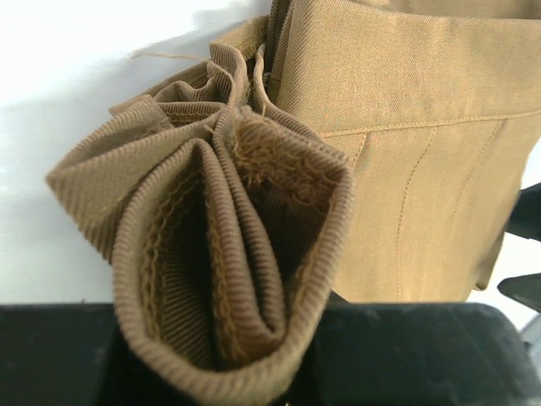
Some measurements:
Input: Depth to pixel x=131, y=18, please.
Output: Close to 10.3 cm.
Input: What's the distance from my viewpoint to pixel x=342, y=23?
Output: It's about 12.6 cm away.
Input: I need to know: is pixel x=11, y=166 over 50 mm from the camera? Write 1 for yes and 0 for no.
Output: 1
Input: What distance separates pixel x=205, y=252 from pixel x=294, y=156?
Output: About 3.2 cm apart.
